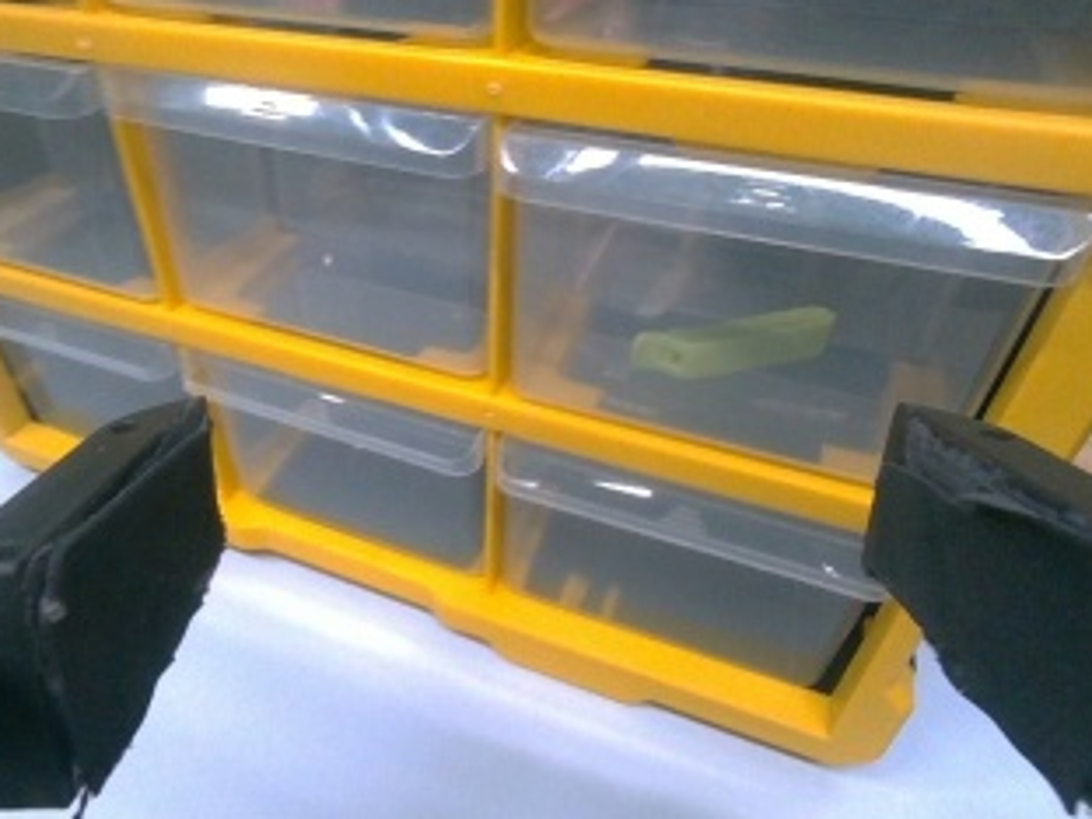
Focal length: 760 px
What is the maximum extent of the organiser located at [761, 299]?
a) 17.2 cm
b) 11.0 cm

b

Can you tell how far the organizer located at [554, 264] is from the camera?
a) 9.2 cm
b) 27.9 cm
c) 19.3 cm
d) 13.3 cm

c

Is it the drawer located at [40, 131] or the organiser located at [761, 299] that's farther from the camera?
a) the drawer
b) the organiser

a

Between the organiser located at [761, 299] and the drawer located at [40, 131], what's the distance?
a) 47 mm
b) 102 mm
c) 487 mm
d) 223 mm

d

